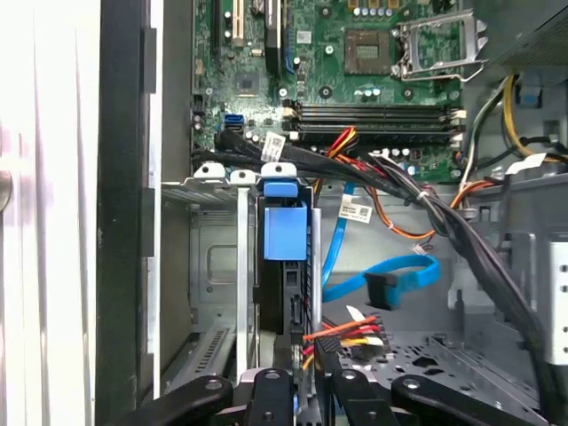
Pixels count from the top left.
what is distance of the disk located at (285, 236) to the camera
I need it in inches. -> 7 in
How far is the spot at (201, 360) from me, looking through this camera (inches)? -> 9 in
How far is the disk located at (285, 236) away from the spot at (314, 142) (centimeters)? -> 16 cm
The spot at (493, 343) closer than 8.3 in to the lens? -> No
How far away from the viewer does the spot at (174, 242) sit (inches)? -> 11 in
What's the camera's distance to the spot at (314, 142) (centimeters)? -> 31 cm
